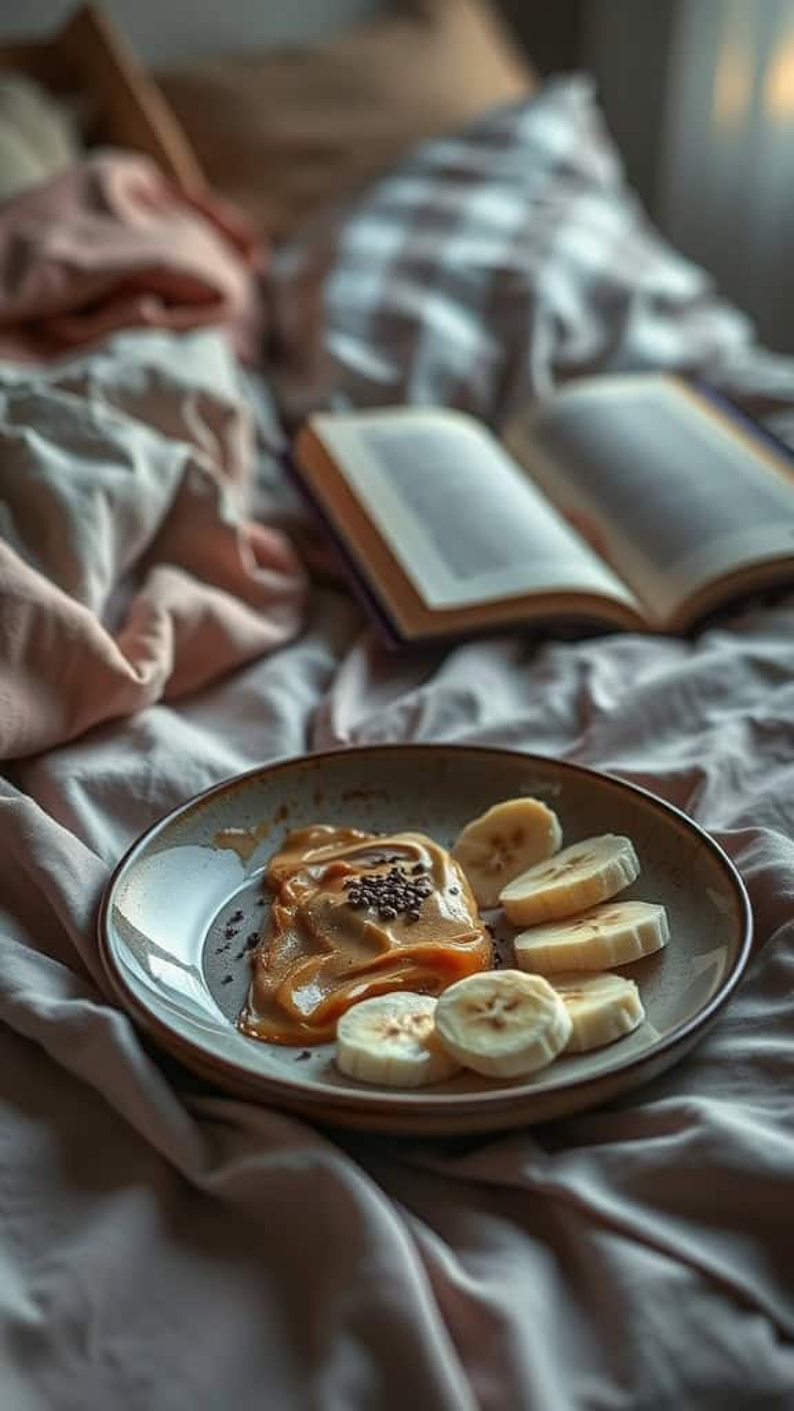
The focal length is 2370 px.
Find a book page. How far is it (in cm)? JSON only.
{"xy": [459, 511], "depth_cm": 103.7}
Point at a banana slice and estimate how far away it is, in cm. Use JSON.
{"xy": [596, 939], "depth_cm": 73.2}
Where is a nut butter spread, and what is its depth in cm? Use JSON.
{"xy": [357, 930], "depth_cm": 75.6}
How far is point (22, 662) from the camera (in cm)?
84.4
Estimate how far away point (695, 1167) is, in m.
0.667
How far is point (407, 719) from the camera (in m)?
0.906
